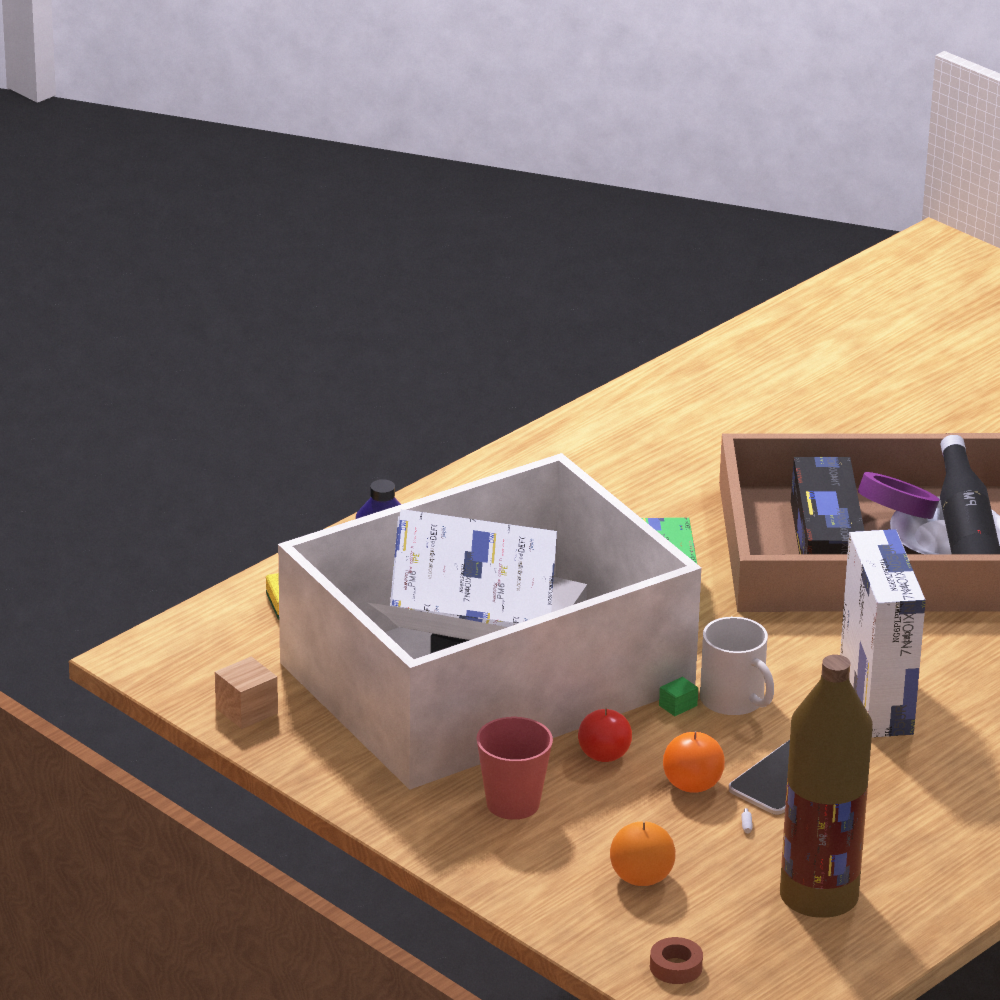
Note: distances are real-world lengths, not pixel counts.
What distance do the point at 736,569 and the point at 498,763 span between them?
0.56 metres

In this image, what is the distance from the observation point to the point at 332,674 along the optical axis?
4676 millimetres

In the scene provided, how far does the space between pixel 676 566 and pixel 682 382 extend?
71.5 cm

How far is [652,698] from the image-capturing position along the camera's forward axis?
15.536 ft

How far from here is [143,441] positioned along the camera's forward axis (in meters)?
6.52

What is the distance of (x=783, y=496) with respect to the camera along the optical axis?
16.825 feet

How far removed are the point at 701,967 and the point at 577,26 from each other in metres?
3.16

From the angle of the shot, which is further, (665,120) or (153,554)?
(665,120)

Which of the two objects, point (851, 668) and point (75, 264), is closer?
point (851, 668)

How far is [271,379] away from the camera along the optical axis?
669.3cm

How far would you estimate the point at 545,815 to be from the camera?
4.54 m

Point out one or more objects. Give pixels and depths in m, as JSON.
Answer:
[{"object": "bottle", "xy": [966, 504], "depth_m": 4.960}, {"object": "book", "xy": [472, 568], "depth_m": 4.680}]

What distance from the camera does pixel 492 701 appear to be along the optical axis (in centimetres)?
459.0

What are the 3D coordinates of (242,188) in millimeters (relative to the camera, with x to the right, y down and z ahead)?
(-470, -568, 7272)

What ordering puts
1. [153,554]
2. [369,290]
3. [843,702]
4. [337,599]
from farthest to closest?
[369,290], [153,554], [337,599], [843,702]

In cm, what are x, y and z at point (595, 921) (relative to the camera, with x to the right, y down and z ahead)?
(10.5, 46.3, 438.2)

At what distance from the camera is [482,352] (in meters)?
6.78

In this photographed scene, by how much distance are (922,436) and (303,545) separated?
88.7 centimetres
